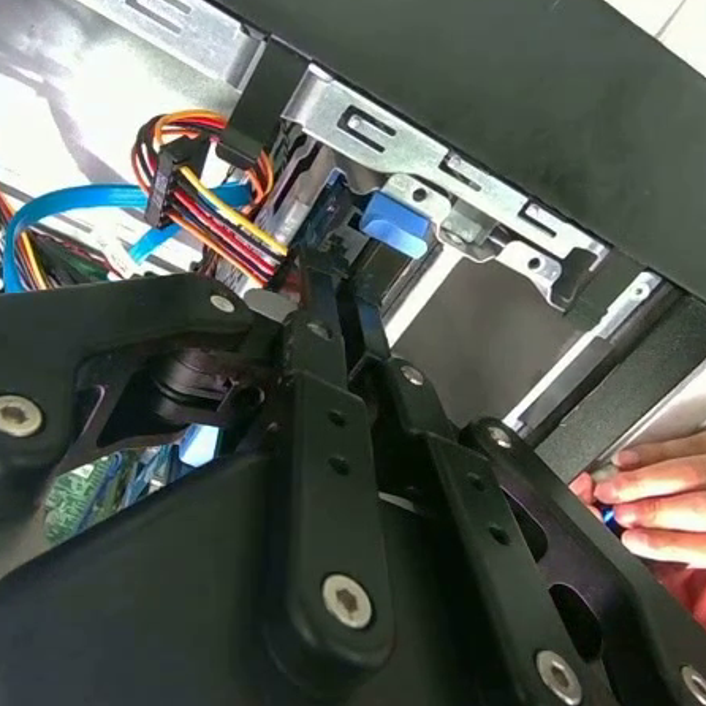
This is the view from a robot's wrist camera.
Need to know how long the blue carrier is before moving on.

0.7 inches.

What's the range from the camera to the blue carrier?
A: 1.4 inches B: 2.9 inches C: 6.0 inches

C

